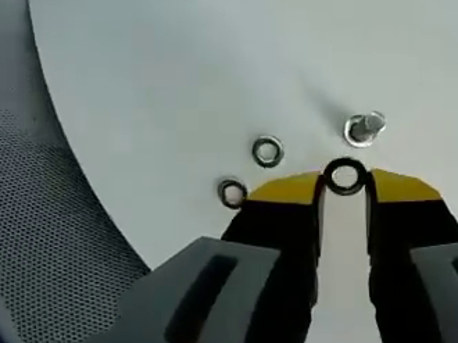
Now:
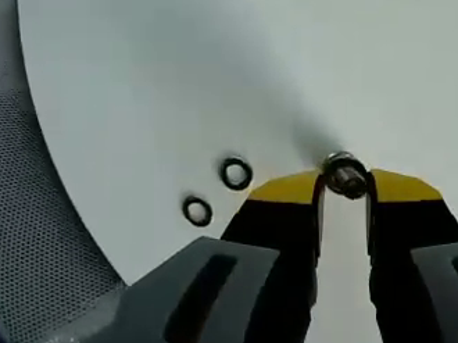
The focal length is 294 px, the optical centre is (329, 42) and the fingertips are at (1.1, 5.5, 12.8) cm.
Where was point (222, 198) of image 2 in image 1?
[256, 177]
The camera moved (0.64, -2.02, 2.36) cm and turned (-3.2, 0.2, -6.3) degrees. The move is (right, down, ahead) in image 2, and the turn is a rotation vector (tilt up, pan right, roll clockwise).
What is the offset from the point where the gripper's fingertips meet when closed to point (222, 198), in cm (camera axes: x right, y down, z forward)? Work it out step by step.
In image 1: (256, 177)
Lens distortion: too large to triangulate
Depth ~ 14.2 cm
Right of the camera ~ -6.1 cm
Down from the camera ~ 8.9 cm
From the fingertips = (right, down, depth) - fingertips = (-6.1, 8.9, 14.2) - (1.1, 5.5, 12.8) = (-7.2, 3.4, 1.4) cm
Would closing now pinch that exact spot? no
